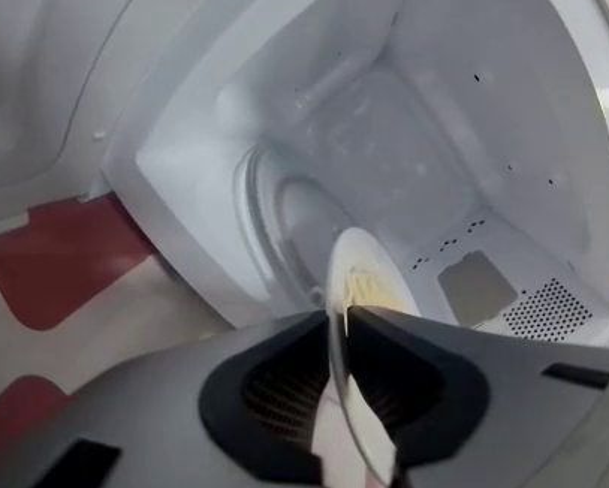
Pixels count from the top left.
The nearer to the camera, of point (491, 205) and point (256, 154), is point (256, 154).
The distance between the lens and point (229, 343) is 0.079 m.
Point (350, 89) appears at a camera distance of 0.255 m.
The straight-line distance between point (256, 154) and point (259, 114) is 0.051 m.
Measured point to point, point (491, 205) and point (193, 309) are 0.373 m apart.
Of point (193, 309) and point (168, 74), the more distant from the viewpoint is point (193, 309).
The scene depth at point (259, 114) is 0.189 m.
